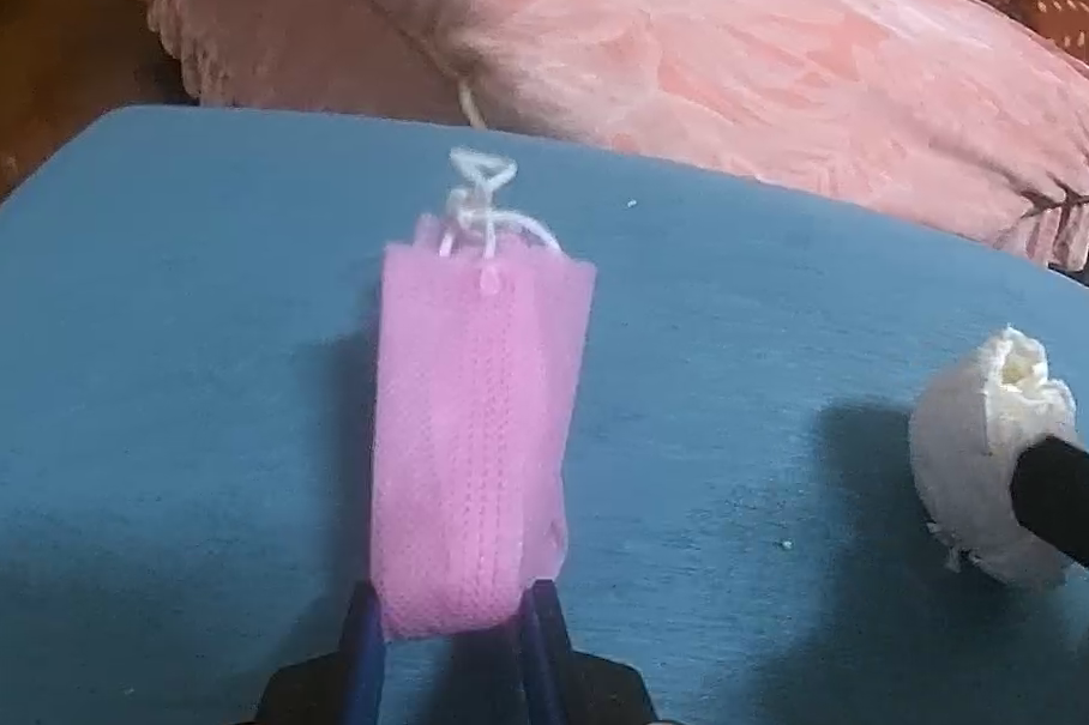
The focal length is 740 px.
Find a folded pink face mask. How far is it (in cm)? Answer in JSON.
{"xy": [474, 439], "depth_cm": 12.2}
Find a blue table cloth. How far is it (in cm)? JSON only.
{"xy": [32, 496], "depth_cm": 14.3}
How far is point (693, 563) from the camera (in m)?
0.149
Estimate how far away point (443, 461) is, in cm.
12.0
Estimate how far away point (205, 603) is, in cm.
13.2
